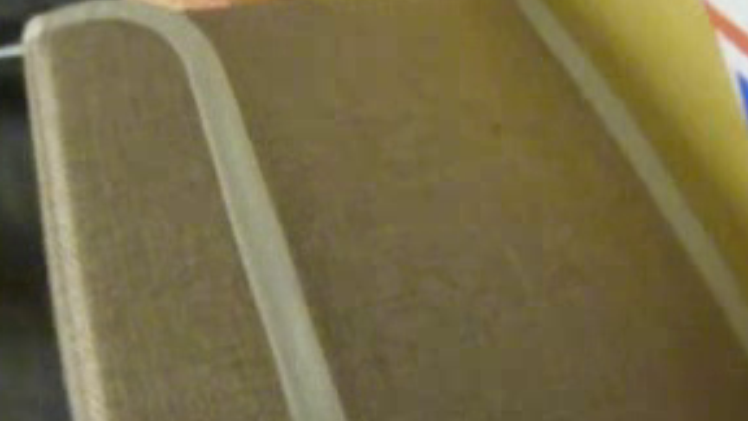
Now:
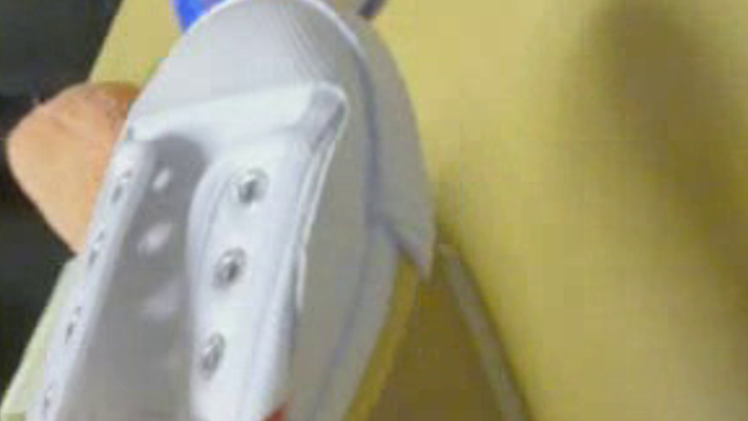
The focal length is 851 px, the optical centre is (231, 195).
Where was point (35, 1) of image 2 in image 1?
out of view
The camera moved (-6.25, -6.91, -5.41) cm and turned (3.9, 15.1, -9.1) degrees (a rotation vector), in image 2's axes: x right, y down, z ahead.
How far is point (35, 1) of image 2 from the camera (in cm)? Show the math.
Match in image 1: out of view, so can't triangulate
Depth by eye ≈ 88.4 cm
